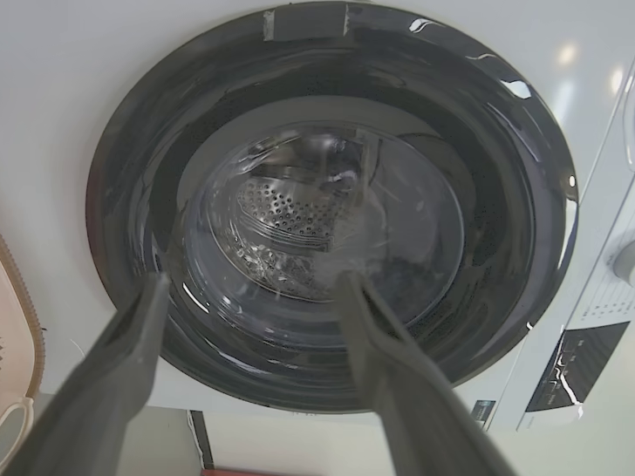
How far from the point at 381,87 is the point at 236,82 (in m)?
0.126

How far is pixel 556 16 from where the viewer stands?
0.350 meters

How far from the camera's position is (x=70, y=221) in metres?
0.474

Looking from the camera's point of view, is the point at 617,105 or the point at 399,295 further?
the point at 399,295

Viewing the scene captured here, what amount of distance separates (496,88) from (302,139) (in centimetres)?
17.9

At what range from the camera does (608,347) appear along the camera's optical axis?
1.818 ft

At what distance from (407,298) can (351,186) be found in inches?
6.37

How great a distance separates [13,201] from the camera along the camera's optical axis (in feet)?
1.511

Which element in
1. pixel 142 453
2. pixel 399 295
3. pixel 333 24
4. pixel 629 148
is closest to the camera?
pixel 333 24

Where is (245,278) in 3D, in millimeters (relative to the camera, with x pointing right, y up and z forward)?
(-94, -52, 548)

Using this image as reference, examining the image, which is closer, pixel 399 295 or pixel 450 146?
pixel 450 146

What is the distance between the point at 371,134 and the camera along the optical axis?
428 mm

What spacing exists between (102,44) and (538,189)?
422 millimetres

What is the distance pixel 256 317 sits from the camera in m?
0.569

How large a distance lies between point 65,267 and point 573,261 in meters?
0.588

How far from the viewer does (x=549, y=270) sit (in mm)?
453

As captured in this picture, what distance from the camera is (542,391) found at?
0.600m

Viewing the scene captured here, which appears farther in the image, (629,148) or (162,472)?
(162,472)

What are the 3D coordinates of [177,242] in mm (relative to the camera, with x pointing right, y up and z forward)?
(-164, -6, 484)

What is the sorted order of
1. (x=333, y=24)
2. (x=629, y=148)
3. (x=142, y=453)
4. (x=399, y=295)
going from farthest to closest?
(x=142, y=453) → (x=399, y=295) → (x=629, y=148) → (x=333, y=24)

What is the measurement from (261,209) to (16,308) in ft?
1.041

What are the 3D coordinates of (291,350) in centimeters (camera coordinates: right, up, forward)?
(-3.6, -15.1, 57.8)

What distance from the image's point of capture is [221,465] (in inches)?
68.25
